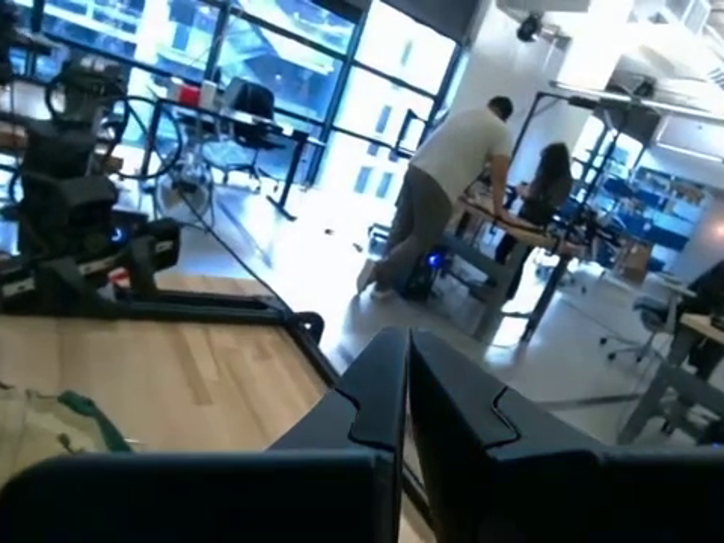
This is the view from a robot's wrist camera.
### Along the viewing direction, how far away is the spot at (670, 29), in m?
4.1

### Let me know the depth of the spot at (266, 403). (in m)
0.7

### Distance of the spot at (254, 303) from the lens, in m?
0.9

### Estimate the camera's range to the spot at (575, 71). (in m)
4.7

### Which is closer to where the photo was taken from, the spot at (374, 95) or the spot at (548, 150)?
spot at (548, 150)

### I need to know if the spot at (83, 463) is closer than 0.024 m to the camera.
No.

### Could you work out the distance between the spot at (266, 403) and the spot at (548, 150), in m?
2.9

